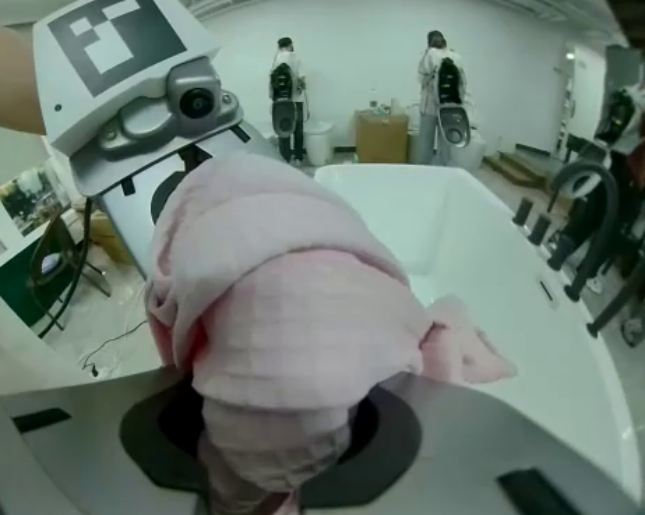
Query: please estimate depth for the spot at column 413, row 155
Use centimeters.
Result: 267.7
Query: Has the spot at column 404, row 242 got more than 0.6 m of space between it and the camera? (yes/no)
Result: Yes
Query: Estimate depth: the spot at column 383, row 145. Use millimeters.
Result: 2502
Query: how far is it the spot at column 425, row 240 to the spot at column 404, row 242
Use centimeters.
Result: 11.4
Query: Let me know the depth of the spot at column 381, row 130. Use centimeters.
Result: 237.4
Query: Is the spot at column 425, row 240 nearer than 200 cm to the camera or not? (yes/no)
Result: Yes
